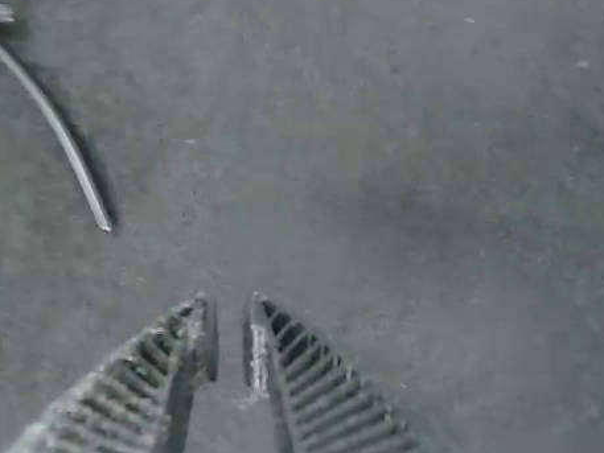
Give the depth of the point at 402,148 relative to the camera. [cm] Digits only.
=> 17.2
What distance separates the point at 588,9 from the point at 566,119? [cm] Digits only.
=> 3.0
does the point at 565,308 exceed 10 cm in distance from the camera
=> yes
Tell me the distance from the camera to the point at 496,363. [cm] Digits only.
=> 18.7
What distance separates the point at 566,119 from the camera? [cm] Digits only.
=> 17.5
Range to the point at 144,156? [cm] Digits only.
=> 16.5
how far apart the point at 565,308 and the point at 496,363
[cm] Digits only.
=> 2.6
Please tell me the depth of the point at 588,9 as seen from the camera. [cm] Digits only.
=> 17.0
